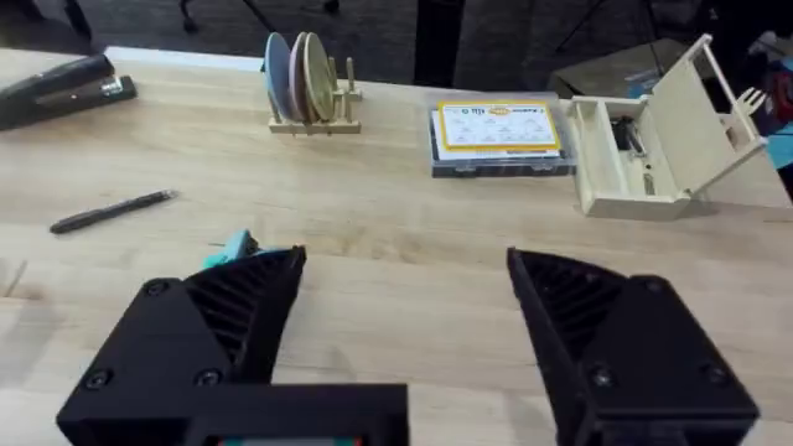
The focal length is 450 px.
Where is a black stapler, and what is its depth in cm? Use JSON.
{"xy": [81, 86], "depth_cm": 63.8}
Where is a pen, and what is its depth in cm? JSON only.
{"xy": [89, 217], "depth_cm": 55.0}
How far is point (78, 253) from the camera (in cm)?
53.2
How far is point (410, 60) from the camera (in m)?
2.201
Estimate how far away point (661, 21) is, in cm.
236.0
